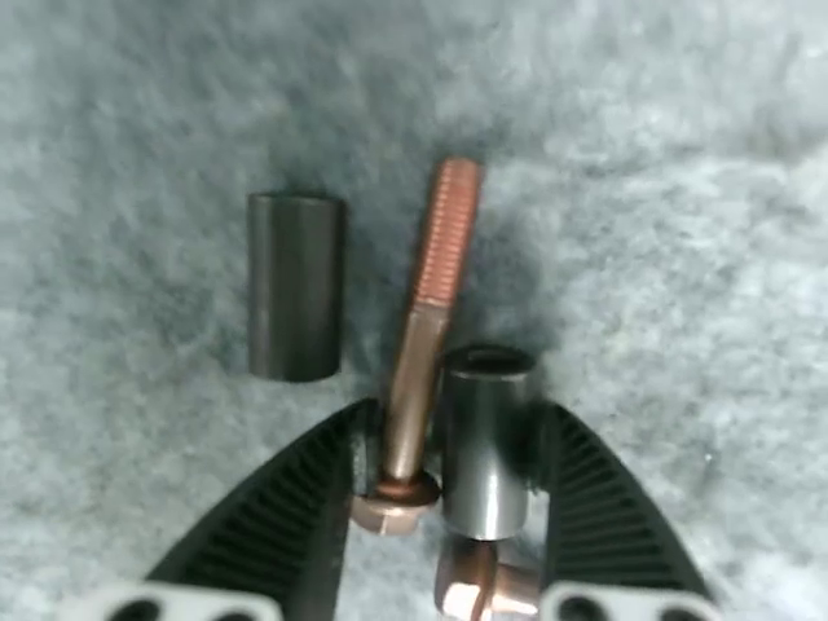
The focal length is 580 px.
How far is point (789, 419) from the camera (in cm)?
11.9
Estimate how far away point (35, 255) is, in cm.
11.8
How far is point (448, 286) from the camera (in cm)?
11.0
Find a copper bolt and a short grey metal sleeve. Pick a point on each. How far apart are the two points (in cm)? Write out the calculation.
Copper bolt: at (406, 490), depth ≈ 11.4 cm
Short grey metal sleeve: at (294, 232), depth ≈ 10.2 cm
Offset in the image plane ≈ 5.3 cm
Depth offset = 11.4 - 10.2 = 1.2 cm
Straight-line distance = √(offset in the image plane² + depth offset²) = √(5.3² + 1.2²) = 5.4 cm
